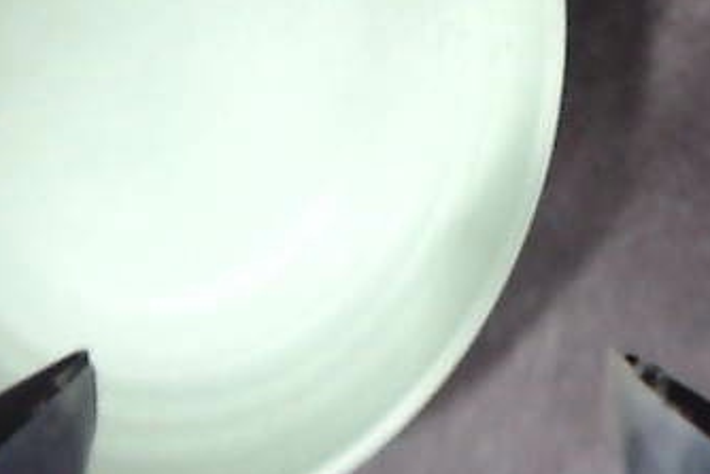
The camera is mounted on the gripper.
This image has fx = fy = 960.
### Must the end effector translate rightward to align with the pale green plate located at (143, 69)? Answer yes or no.
no

### Teleop check: in the wrist view, should I jog up or down to line up with the pale green plate located at (143, 69), and how far?
up by 1.8 cm

### How much further along its pointing direction must the tool tip go to reach the level of the pale green plate located at (143, 69)?
10.5 cm

